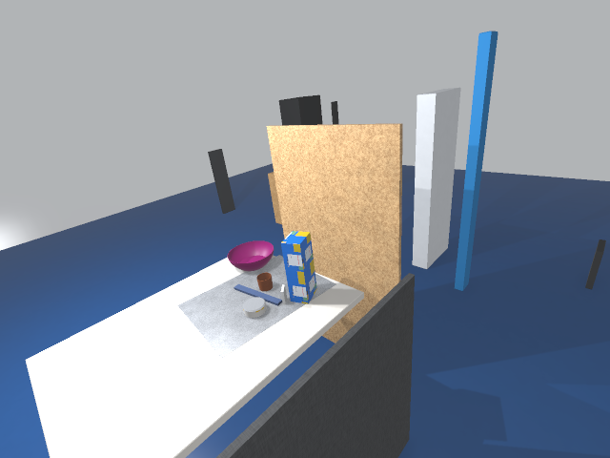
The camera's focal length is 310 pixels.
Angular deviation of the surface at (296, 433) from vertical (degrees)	0
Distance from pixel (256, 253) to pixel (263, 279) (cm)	27
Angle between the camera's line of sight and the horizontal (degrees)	24
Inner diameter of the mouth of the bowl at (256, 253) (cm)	21
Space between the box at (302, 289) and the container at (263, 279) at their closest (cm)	11
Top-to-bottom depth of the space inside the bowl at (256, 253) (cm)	6
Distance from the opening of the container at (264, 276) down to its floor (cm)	5
